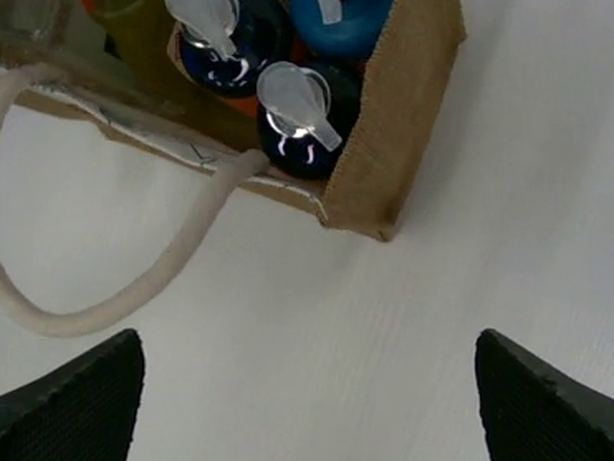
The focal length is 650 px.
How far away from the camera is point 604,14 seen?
386 mm

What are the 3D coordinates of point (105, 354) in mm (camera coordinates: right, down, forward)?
(-39, 24, 126)

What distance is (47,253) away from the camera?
47.8cm

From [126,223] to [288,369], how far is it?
0.155 meters

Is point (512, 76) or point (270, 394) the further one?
point (270, 394)

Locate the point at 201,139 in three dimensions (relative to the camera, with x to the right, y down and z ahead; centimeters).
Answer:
(-5.1, -4.4, 31.8)

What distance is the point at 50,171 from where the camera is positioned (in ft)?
1.576

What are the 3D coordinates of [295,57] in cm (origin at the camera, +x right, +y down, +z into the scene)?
(-0.5, -8.1, 30.7)

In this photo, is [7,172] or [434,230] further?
[7,172]

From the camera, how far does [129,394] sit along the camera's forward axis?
0.142m

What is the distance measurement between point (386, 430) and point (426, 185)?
0.157m

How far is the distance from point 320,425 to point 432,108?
213 millimetres

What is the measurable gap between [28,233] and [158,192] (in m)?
0.109

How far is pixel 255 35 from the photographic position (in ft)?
0.954

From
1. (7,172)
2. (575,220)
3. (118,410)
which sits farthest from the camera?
(7,172)

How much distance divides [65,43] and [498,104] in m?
0.249

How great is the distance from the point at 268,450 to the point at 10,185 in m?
0.273

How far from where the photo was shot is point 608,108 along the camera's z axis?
1.253 feet

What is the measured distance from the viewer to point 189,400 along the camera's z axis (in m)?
0.442

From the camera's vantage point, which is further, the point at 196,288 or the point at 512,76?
the point at 196,288

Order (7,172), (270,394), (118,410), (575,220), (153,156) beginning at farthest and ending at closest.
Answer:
(7,172), (153,156), (270,394), (575,220), (118,410)

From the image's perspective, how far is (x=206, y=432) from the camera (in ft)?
1.437

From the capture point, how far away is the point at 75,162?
1.559ft
